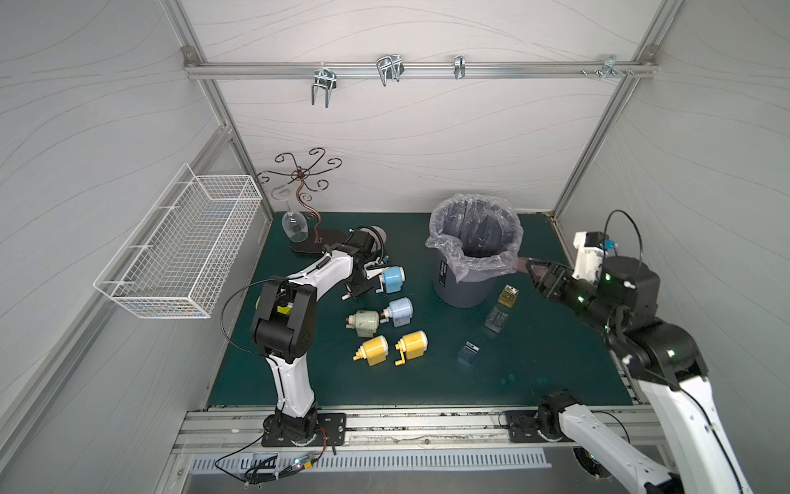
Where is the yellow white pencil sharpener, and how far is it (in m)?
(410, 346), 0.811 m
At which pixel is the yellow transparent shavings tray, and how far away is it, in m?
(508, 295), 0.998 m
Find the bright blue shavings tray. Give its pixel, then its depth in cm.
(469, 353), 87.8 cm
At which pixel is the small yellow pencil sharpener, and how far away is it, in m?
(375, 350), 0.804 m
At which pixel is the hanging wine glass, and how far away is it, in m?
(295, 226), 0.911 m
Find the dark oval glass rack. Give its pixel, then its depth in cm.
(313, 244), 111.6 cm
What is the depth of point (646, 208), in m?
0.822
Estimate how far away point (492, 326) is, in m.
0.919
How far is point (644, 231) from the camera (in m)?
0.829
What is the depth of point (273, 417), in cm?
76.3
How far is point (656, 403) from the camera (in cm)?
41.3
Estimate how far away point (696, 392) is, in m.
0.390
